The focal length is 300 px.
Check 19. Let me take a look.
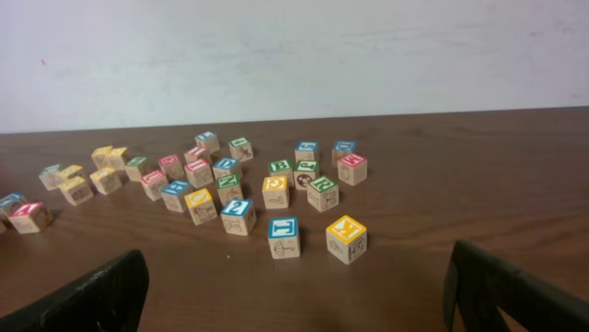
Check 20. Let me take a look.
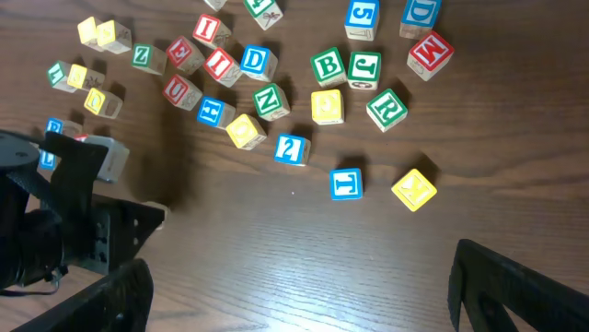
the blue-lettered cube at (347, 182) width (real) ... 3.2 centimeters
